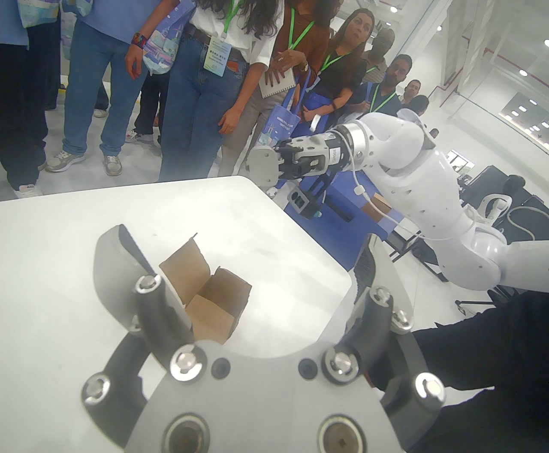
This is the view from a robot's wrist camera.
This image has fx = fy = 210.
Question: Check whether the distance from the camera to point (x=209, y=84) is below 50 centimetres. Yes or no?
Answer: No

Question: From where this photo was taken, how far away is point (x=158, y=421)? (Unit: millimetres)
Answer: About 44 millimetres from the camera.

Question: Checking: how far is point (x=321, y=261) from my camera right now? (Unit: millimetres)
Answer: I'd estimate 686 millimetres.

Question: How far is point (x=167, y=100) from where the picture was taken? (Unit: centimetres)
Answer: 108.2 centimetres from the camera.

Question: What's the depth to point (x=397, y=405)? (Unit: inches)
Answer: That's 2.3 inches.

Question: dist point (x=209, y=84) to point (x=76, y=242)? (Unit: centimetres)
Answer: Around 92.8 centimetres, point to point.

